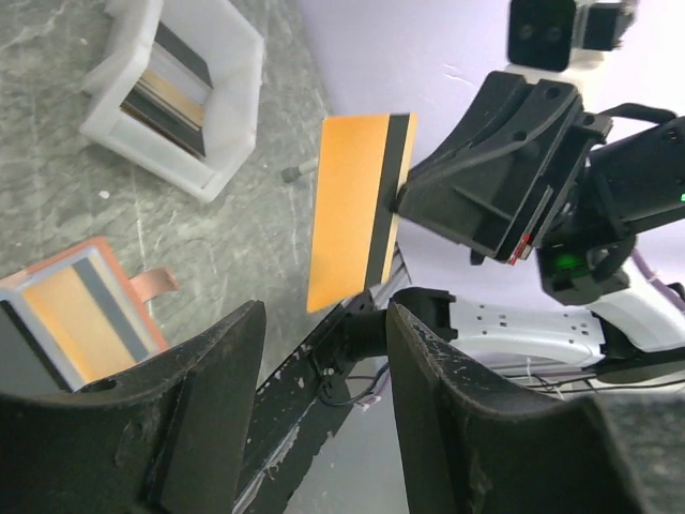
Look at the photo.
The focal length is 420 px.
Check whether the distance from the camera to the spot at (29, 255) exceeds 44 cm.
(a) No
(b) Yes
(a)
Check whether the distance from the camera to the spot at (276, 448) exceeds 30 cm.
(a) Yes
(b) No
(a)
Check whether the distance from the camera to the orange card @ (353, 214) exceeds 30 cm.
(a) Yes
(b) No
(b)
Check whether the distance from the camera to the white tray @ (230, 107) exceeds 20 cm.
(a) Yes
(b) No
(a)
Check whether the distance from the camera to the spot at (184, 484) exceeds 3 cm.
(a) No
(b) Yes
(b)
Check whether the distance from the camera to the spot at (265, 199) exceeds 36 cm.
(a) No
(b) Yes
(b)
